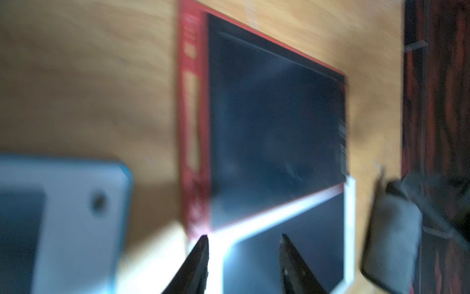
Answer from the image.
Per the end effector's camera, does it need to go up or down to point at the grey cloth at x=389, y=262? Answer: Down in the wrist-cam view.
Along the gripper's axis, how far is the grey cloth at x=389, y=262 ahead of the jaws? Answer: Around 101 mm forward.
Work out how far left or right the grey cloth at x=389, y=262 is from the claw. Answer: Looks like 249 mm right.
